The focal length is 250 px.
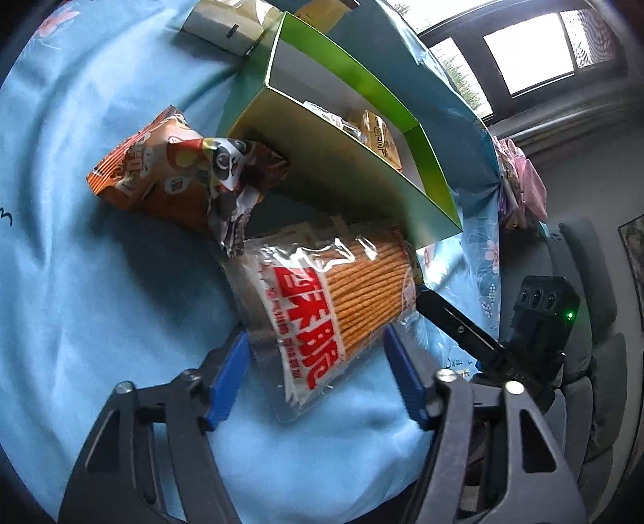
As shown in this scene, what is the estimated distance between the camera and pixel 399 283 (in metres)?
0.184

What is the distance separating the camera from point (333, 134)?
0.408 feet

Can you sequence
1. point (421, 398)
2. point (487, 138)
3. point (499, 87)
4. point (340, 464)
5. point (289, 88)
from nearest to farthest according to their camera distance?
1. point (421, 398)
2. point (340, 464)
3. point (289, 88)
4. point (487, 138)
5. point (499, 87)

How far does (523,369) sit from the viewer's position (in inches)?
4.78

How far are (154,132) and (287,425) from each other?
0.550ft

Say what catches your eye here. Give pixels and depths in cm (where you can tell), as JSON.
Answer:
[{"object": "white carton", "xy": [221, 28]}, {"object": "grey sofa", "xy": [595, 322]}, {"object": "orange panda snack bag", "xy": [176, 181], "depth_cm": 8.8}, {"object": "green box", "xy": [342, 177], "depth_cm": 16.2}]

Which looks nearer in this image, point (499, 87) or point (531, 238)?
point (531, 238)

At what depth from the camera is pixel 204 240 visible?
122 millimetres

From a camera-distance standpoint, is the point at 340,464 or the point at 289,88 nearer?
the point at 340,464

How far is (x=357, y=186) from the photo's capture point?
0.173 metres

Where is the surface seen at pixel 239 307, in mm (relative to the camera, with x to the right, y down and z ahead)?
(-40, 21, 111)

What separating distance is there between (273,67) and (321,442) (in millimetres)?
364

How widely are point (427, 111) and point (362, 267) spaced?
1.745 feet

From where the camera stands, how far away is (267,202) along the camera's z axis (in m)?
0.161

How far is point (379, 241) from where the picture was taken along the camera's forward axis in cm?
19.2

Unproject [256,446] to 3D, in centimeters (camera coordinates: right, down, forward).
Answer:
(-3.5, 9.5, 9.9)

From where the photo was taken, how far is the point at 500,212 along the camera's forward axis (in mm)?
672

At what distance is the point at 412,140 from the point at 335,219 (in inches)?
10.03
